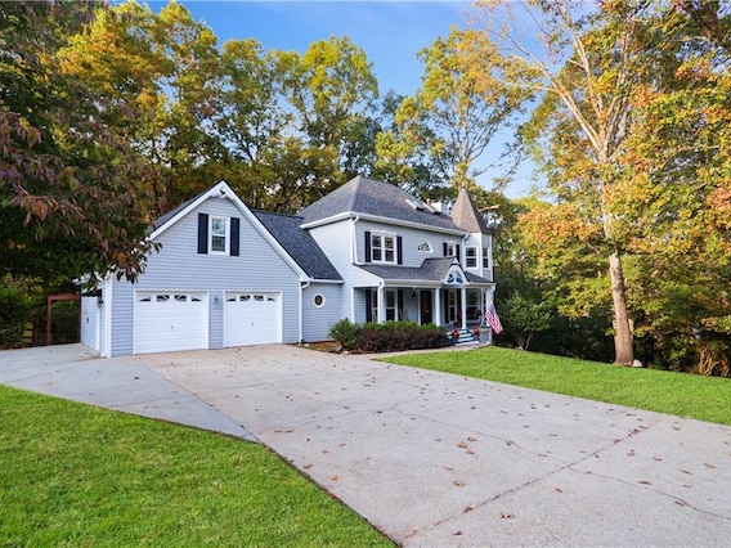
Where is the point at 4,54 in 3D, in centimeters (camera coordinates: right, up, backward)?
(-327, 199, -401)

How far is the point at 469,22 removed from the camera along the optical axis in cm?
1592

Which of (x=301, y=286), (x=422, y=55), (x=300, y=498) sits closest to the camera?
(x=300, y=498)

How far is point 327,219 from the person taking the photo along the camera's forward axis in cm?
1933

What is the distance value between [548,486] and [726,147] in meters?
9.75

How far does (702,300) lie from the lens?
50.7 ft

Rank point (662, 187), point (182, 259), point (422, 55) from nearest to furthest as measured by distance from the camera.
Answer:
point (662, 187), point (182, 259), point (422, 55)

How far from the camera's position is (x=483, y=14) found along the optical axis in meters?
15.6

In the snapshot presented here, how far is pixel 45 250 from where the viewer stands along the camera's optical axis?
13.4ft

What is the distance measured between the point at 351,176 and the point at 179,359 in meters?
23.6

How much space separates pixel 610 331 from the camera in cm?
1797

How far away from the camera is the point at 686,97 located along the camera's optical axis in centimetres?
1019

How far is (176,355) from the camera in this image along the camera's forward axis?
13.0m

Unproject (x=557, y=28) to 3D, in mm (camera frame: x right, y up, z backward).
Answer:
(6585, 8398, -15107)

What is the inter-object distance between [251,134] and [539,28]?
18.8m

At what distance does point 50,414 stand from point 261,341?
31.8ft

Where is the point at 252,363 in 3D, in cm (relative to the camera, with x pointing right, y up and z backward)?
(-296, -234, -1159)

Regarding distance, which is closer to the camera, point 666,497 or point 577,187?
point 666,497

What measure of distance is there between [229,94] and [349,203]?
1275cm

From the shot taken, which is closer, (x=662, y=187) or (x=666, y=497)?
(x=666, y=497)

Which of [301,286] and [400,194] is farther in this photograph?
[400,194]

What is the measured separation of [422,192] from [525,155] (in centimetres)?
761

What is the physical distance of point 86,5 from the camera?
4.21 meters
